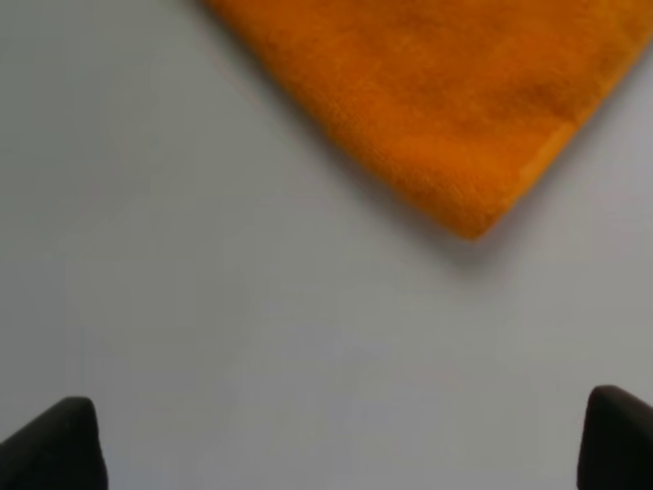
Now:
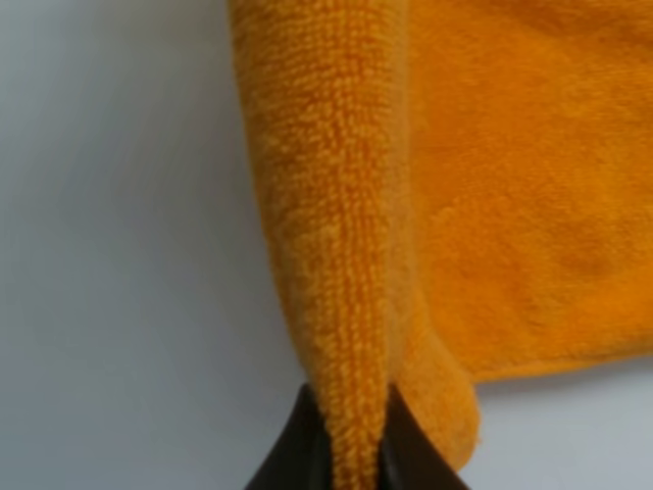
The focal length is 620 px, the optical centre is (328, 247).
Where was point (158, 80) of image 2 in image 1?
out of view
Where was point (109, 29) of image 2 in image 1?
out of view
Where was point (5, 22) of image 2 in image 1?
out of view
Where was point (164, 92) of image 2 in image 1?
out of view
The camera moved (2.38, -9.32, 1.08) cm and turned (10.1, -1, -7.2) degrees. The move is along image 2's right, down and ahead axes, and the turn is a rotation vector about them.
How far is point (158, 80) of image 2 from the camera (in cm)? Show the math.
In image 1: out of view, so can't triangulate
Depth by eye ≈ 18.8 cm
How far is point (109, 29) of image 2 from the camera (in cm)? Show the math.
In image 1: out of view, so can't triangulate
Depth by eye ≈ 18.4 cm
